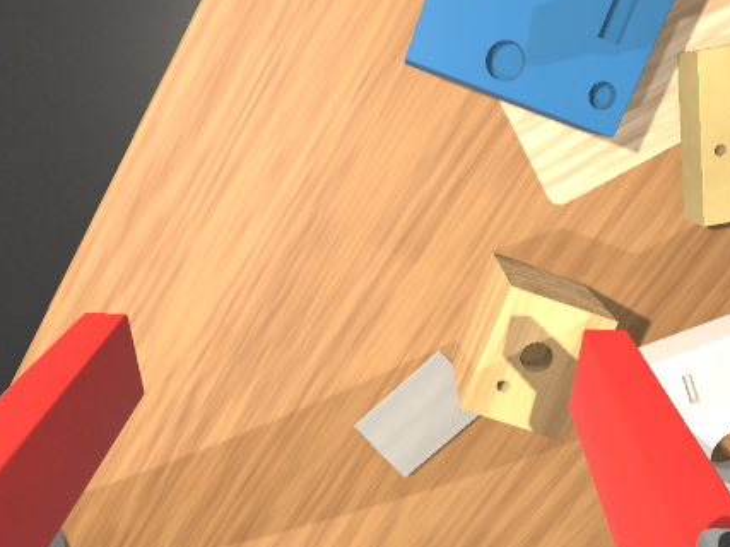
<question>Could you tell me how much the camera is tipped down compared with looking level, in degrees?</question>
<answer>Approximately 73°</answer>
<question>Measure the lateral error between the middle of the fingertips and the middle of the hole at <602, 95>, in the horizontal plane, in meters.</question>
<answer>Approximately 0.12 m</answer>
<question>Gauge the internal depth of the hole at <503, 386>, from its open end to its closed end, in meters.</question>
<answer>Approximately 0.01 m</answer>
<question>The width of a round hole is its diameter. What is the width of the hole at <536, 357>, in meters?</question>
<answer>Approximately 0.02 m</answer>
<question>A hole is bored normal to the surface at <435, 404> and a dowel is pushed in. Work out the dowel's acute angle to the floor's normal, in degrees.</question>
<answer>Approximately 9°</answer>
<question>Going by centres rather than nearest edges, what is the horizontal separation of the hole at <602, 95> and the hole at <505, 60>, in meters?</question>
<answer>Approximately 0.05 m</answer>
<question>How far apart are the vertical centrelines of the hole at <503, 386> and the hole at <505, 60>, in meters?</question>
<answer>Approximately 0.17 m</answer>
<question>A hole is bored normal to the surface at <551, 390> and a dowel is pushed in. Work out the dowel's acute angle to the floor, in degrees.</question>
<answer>Approximately 90°</answer>
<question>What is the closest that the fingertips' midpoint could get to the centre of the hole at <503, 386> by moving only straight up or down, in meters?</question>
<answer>Approximately 0.12 m</answer>
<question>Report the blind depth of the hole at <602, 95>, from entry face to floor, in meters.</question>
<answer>Approximately 0.01 m</answer>
